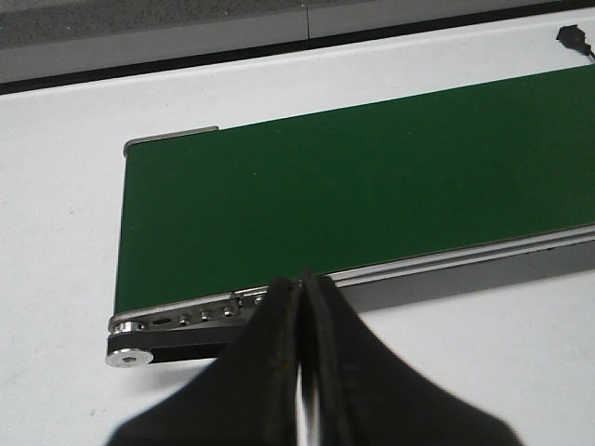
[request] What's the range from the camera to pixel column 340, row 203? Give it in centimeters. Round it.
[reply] Somewhere near 33 centimeters.
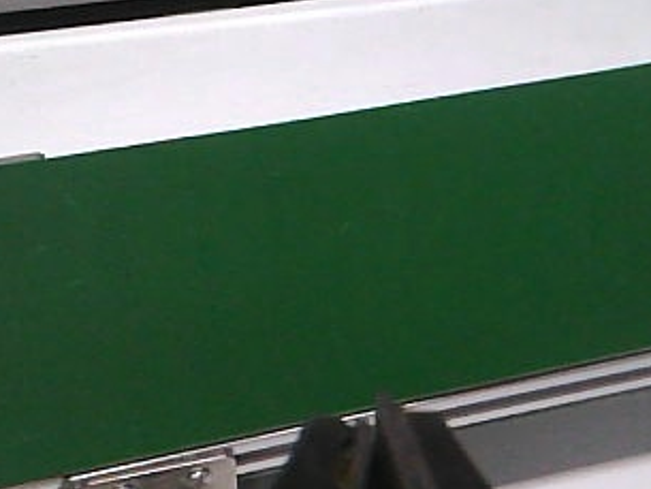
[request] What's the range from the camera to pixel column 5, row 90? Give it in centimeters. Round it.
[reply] Somewhere near 58 centimeters.
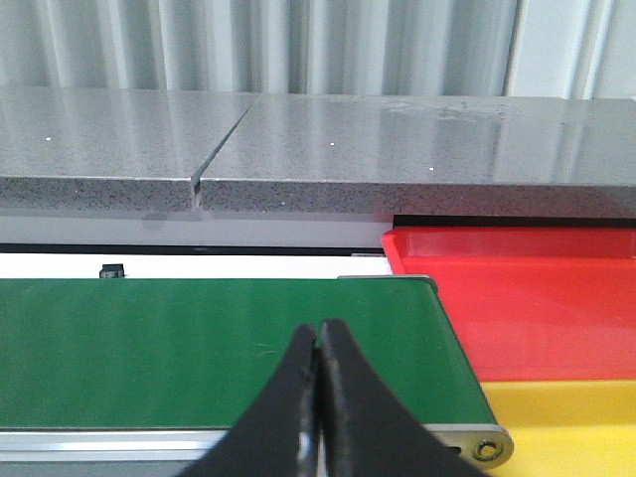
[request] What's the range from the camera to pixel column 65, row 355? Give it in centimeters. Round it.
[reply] Somewhere near 29 centimeters.
